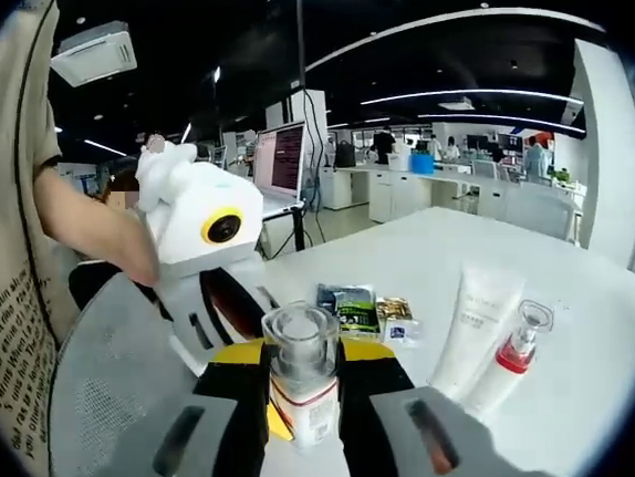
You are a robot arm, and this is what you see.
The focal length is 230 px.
### What distance is the spot at (239, 140) from the camera at (feet)? Answer in JSON.
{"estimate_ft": 14.2}

### Is the spot at (273, 343) more remote from the camera than the spot at (450, 221)? Answer in JSON.
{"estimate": false}

### Say the depth of the spot at (453, 156). (in feet) Answer in JSON.
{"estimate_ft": 13.2}

### what is distance between the spot at (273, 343) and the spot at (450, 221)
(in feet) Answer in JSON.
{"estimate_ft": 3.2}

### depth of the spot at (331, 172)
(in feet) Answer in JSON.
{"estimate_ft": 11.7}

